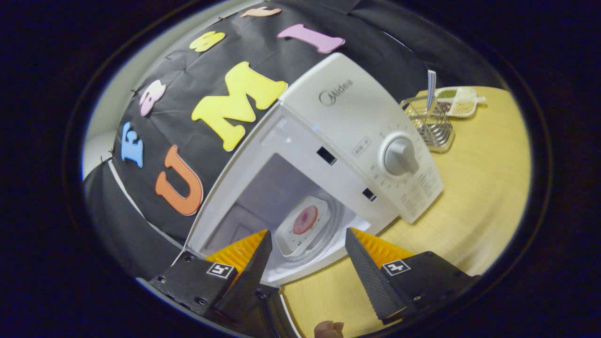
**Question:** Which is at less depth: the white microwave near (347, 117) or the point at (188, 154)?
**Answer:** The white microwave near (347, 117)

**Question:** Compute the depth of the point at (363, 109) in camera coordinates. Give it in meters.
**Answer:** ~0.111 m

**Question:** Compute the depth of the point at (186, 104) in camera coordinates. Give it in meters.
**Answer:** ~0.444 m

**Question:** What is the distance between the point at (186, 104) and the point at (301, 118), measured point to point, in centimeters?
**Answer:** ~64.9 cm

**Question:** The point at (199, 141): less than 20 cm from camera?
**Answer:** No

